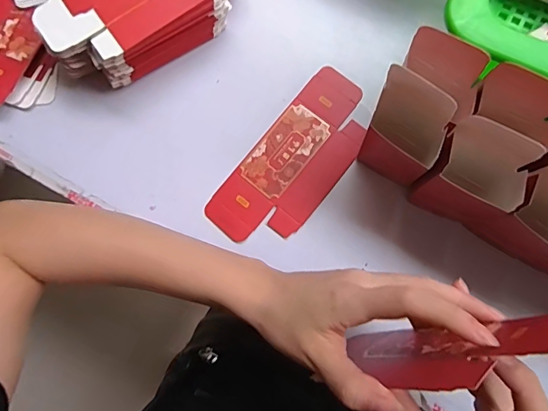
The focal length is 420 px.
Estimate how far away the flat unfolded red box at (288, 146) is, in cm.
38.0
